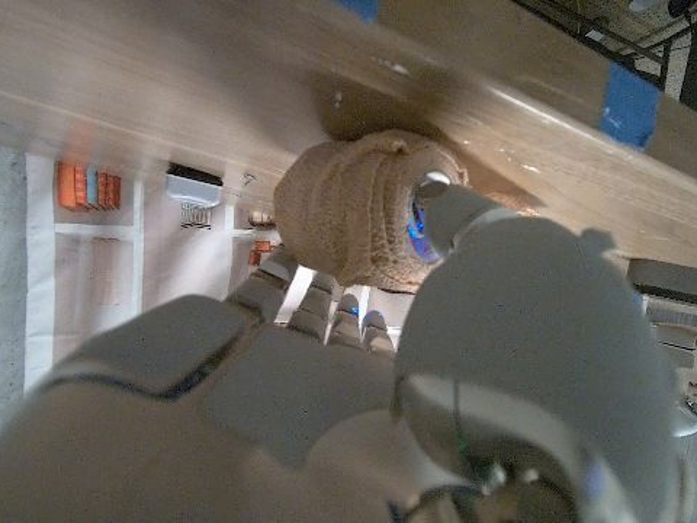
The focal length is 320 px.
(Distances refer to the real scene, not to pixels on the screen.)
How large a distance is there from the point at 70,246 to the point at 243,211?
346 mm

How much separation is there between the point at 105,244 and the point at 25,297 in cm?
18.8

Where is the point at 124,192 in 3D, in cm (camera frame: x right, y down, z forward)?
(-46.7, -13.3, 74.5)

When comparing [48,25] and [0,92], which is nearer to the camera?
[48,25]

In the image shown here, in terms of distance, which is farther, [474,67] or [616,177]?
[616,177]

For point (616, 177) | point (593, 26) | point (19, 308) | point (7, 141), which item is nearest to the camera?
point (616, 177)

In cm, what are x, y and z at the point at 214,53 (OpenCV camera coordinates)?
(-4.4, -6.4, 11.6)

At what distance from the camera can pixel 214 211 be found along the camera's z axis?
0.779 meters

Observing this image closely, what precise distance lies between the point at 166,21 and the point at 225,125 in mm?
85

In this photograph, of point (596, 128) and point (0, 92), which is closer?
point (596, 128)

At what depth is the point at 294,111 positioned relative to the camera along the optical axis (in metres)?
0.145

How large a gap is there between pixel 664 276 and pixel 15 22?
40.1 centimetres

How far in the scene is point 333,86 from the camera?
11.4 cm

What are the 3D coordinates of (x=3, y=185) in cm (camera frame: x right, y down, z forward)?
(-68.0, -13.8, 73.1)

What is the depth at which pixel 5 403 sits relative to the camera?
29.60 inches

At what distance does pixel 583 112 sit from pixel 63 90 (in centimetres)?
26.3

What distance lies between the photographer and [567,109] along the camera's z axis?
0.310 ft

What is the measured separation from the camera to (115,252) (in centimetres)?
75.3

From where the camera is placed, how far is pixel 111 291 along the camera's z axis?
0.757 m

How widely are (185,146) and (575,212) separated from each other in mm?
279

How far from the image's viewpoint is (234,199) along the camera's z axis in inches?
24.30

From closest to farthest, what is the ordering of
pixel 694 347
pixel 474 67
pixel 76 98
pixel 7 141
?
pixel 474 67, pixel 76 98, pixel 694 347, pixel 7 141

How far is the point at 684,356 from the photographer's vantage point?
14.20 inches
